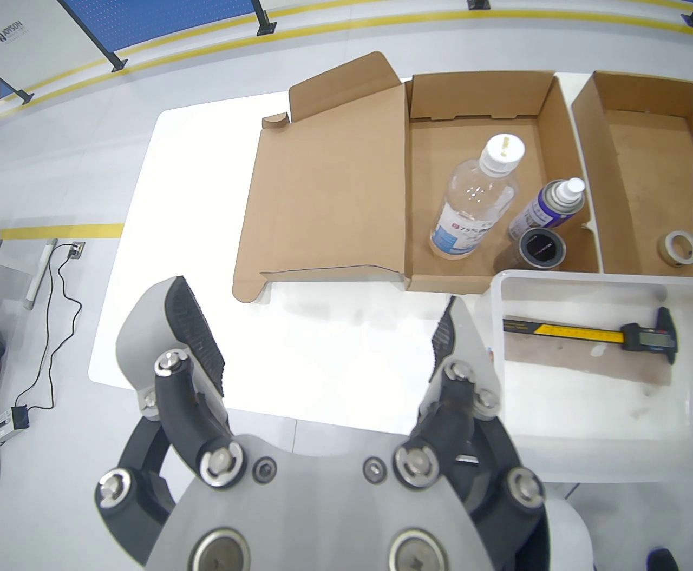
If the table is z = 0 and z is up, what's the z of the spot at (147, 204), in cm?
0.0 cm

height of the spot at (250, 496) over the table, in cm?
32.4 cm

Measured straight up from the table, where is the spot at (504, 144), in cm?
18.4 cm

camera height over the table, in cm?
38.0 cm

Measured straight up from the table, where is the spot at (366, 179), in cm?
5.2 cm

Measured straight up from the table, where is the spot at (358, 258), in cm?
5.2 cm

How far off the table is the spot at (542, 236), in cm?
6.8 cm

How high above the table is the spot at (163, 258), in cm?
0.0 cm

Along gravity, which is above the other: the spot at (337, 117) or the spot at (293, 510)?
The spot at (293, 510)

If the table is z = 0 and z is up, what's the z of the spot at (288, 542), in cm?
32.6 cm

